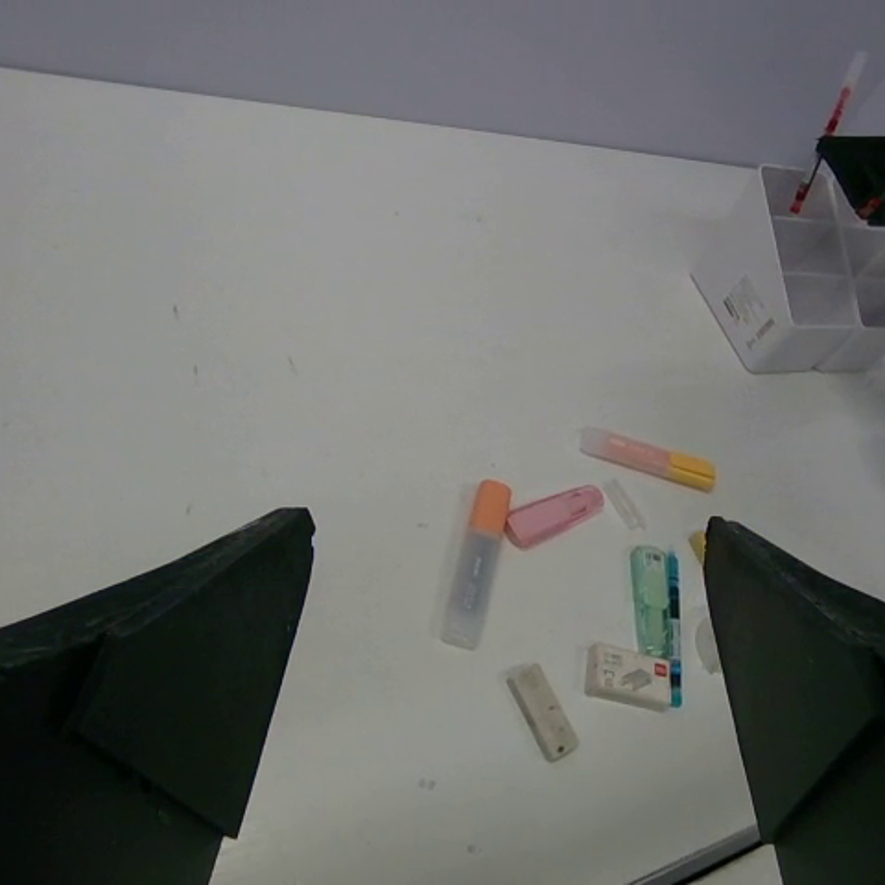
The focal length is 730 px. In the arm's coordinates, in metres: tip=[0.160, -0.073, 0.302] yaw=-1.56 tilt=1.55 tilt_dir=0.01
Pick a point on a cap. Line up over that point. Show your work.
Cap: at (493, 496)
Where the gripper would land: (311, 812)
Error right in the picture: about 0.080 m
Error up in the picture: about 0.201 m
Picture right, in the arm's axes = (cos(yaw), sin(yaw)) = (cos(-1.56), sin(-1.56)) = (0.011, -1.000)
Picture up, in the arm's axes = (-sin(yaw), cos(yaw)) = (1.000, 0.011)
Move = error right * picture right + error up * picture up = 0.080 * (0.011, -1.000) + 0.201 * (1.000, 0.011) = (0.202, -0.078) m
Target = tip + move = (0.160, -0.073) + (0.202, -0.078) = (0.362, -0.151) m
Distance to move = sqrt(0.202^2 + (-0.078)^2) = 0.217 m
Lined up before moving (within 0.02 m)? 0.217 >= 0.02, so no
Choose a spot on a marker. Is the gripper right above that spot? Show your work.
Marker: at (673, 563)
Where the gripper would land: (311, 812)
Error right in the picture: about 0.226 m
Error up in the picture: about 0.187 m
Picture right, in the arm's axes = (cos(yaw), sin(yaw)) = (cos(-1.56), sin(-1.56)) = (0.011, -1.000)
Picture up, in the arm's axes = (-sin(yaw), cos(yaw)) = (1.000, 0.011)
Move = error right * picture right + error up * picture up = 0.226 * (0.011, -1.000) + 0.187 * (1.000, 0.011) = (0.189, -0.224) m
Target = tip + move = (0.160, -0.073) + (0.189, -0.224) = (0.349, -0.297) m
Distance to move = sqrt(0.189^2 + (-0.224)^2) = 0.293 m
Lined up (within 0.02 m)? 0.293 >= 0.02, so no
